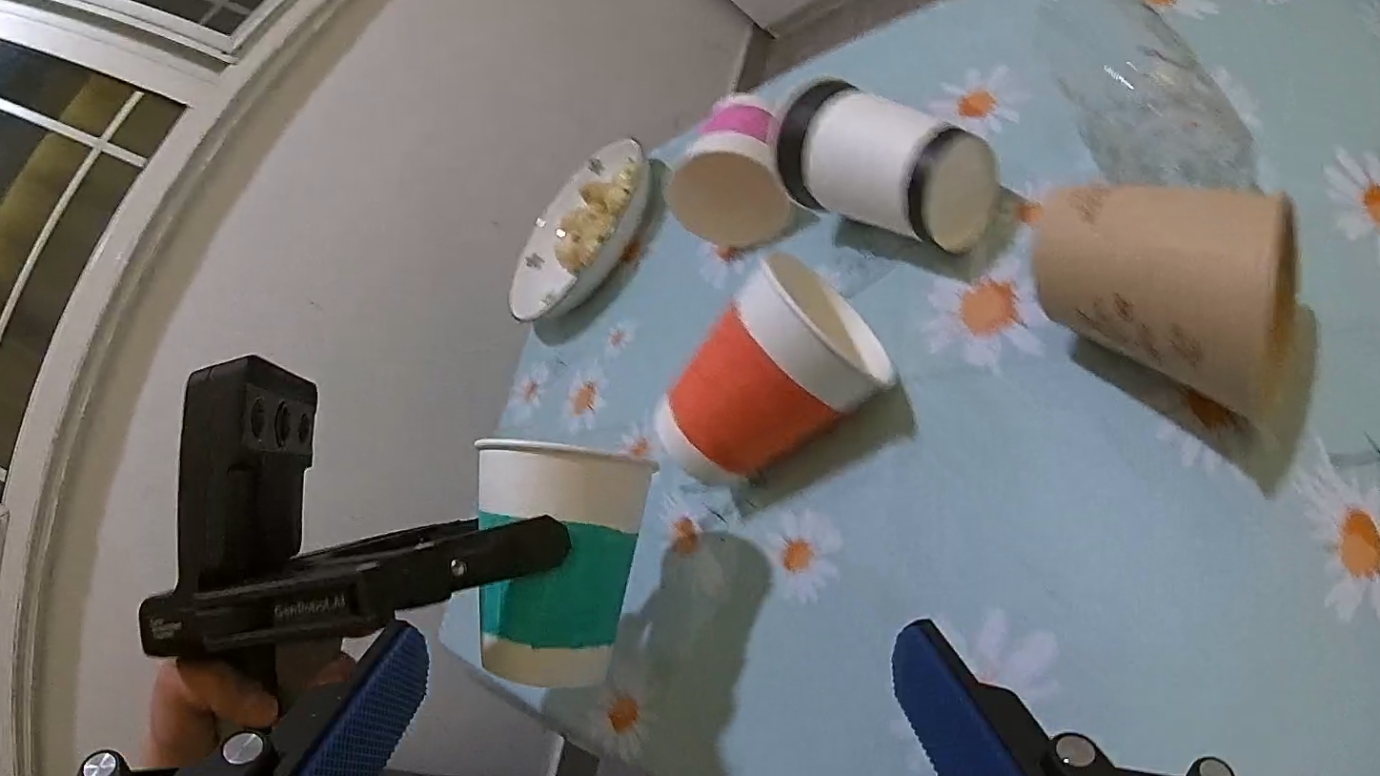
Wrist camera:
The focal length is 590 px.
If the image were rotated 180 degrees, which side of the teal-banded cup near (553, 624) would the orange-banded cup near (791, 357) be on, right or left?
Left.

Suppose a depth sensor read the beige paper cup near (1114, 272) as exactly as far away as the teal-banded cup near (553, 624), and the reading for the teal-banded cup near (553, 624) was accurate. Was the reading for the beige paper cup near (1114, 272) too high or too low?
Too high.

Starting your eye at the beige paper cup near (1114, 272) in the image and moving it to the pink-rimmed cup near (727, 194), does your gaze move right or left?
Left.

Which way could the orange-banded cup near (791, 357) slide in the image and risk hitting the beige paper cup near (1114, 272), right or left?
Right.

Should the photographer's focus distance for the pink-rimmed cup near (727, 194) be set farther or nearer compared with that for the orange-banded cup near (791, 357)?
Farther.

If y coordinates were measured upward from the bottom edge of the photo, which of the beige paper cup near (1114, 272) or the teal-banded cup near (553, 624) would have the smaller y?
The teal-banded cup.

